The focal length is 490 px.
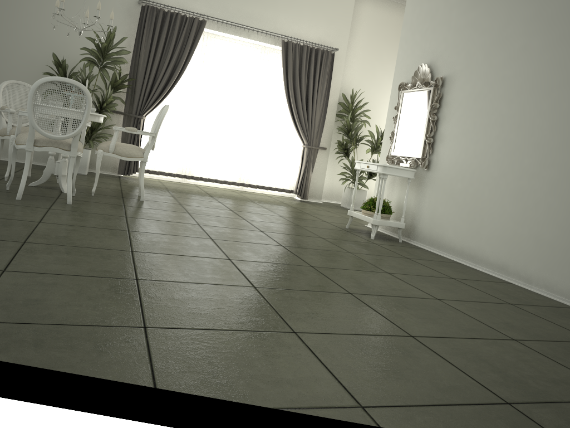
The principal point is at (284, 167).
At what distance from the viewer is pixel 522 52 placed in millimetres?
4313

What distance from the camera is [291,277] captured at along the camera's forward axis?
9.84 ft

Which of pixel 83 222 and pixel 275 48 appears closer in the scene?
pixel 83 222

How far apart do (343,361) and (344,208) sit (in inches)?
257

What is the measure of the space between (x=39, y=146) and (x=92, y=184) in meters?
1.81

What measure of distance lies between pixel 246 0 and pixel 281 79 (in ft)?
4.55

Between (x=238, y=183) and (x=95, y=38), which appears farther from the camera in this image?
(x=238, y=183)

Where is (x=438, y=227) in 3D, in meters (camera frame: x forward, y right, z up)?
(5.02, 1.57, -0.61)

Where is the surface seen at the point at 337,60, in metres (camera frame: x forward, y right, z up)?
(8.60, 0.92, 1.87)

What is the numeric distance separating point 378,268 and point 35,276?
2.36 metres

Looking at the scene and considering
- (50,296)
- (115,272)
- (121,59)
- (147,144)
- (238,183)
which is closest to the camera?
(50,296)

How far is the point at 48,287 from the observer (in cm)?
211

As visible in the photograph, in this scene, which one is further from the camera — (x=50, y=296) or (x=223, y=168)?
(x=223, y=168)

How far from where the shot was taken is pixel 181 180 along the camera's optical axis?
8.10 meters

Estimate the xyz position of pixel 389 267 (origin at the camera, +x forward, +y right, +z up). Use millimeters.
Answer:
(3831, 818, -777)

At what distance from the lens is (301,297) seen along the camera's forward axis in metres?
2.59

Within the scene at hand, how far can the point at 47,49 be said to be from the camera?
708 cm

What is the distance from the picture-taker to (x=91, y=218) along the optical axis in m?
3.81

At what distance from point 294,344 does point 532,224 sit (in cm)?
282

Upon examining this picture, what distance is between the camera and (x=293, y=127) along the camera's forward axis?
8324 mm

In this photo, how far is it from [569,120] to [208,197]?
173 inches

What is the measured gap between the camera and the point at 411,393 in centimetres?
167

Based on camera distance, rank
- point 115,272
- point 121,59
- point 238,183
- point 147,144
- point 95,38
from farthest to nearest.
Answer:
point 238,183, point 95,38, point 121,59, point 147,144, point 115,272
